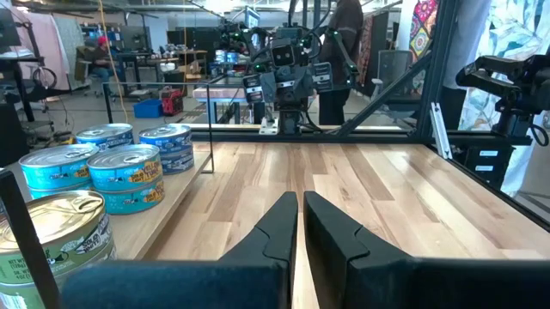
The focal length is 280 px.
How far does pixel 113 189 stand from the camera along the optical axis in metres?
0.332

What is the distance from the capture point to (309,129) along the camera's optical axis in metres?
0.808

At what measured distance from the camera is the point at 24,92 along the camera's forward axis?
128.25 inches

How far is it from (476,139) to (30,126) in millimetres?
4301

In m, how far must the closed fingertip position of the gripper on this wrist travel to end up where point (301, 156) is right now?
0.556

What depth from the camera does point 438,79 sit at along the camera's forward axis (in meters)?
0.694

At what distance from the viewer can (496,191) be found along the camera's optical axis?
1.634 feet

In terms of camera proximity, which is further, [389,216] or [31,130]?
[31,130]

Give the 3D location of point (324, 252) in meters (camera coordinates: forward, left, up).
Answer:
(0.076, -0.013, -0.026)

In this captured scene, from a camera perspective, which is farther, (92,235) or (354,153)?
(354,153)

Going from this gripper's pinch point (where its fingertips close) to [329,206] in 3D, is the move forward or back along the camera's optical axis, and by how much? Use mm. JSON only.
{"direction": "back", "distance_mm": 20}

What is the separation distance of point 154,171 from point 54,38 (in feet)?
14.370

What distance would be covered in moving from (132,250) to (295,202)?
0.263 m

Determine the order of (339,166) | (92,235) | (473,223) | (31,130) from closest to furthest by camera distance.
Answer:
(92,235), (473,223), (339,166), (31,130)

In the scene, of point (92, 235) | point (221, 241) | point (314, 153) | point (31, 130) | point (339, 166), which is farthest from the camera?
point (31, 130)

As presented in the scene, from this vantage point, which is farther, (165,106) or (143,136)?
(165,106)

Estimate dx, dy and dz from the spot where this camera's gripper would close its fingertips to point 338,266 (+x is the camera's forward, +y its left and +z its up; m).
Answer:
(-0.044, -0.004, -0.007)

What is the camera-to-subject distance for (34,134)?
325.7 centimetres

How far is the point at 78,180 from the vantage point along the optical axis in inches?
13.67

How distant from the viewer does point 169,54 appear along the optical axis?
3.711 m

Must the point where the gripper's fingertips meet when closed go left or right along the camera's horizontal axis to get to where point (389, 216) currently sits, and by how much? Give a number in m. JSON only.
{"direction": "right", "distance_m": 0.163}

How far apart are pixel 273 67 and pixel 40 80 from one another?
413.0 centimetres

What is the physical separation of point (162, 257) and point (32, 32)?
174.13 inches

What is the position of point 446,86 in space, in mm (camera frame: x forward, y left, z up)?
(719, -442, 185)

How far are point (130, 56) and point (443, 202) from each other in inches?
164.29

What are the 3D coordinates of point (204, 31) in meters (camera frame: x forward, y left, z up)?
(3.577, 0.927, 1.626)

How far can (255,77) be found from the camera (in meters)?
0.578
